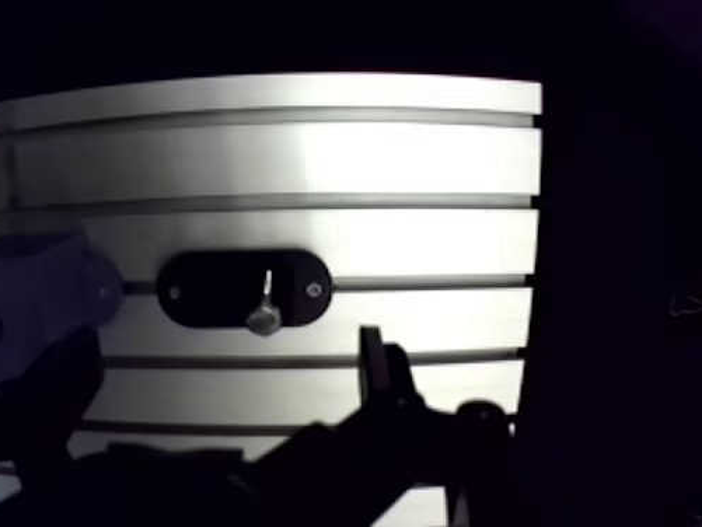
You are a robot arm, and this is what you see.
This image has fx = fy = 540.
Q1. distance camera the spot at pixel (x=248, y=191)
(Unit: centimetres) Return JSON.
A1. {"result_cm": 30.2}

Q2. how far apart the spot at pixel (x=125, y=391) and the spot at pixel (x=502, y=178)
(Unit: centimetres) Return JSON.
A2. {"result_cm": 27.6}

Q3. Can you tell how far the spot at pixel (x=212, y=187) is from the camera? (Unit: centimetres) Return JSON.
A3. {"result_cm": 29.9}

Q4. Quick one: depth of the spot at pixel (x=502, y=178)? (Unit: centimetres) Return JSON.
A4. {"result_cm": 31.2}

